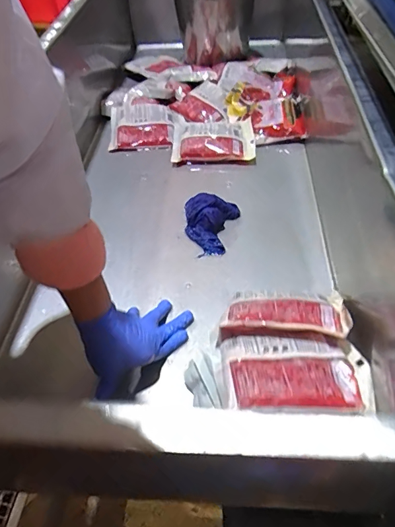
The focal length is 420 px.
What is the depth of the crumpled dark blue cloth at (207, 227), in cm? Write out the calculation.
Opposite edges: (211, 193), (211, 255)
True size ≈ 10.5 cm
Size in the image = 255 − 193 = 62 px
Depth = focal length × true size ÷ size in the image = 420 × 10.5 ÷ 62 = 71.1 cm
